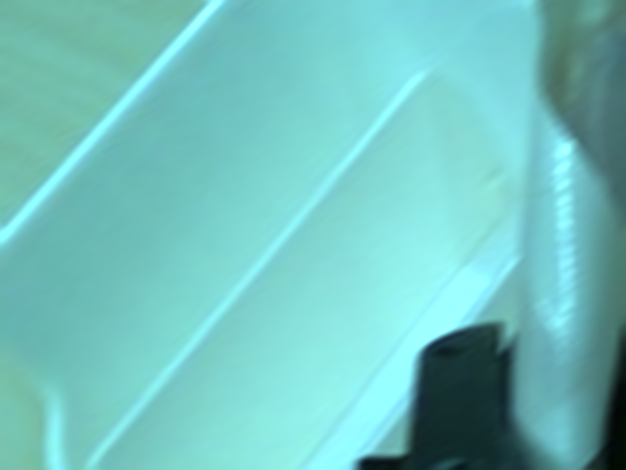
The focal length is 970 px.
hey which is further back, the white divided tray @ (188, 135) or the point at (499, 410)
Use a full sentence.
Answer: Out of the white divided tray @ (188, 135) and the point at (499, 410), the one further from the camera is the white divided tray @ (188, 135).
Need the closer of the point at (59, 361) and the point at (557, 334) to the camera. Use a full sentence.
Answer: The point at (59, 361) and the point at (557, 334) differ in depth, and the closer of them is the point at (557, 334).
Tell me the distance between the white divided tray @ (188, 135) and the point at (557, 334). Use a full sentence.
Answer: The real-world distance between the white divided tray @ (188, 135) and the point at (557, 334) is approximately 169 millimetres.
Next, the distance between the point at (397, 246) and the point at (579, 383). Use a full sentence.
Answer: The actual distance between the point at (397, 246) and the point at (579, 383) is close to 169 millimetres.
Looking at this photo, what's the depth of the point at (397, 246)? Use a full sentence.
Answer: In this image, the depth of the point at (397, 246) is roughly 251 millimetres.
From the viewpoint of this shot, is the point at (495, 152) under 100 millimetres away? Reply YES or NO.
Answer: NO
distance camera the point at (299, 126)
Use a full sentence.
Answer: The camera is separated from the point at (299, 126) by 257 millimetres.
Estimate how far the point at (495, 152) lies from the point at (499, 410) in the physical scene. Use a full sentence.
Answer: In the real scene, the point at (499, 410) and the point at (495, 152) are separated by 177 millimetres, point to point.
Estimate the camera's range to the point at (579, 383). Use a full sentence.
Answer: Seen from the camera, the point at (579, 383) lies at a depth of 82 millimetres.
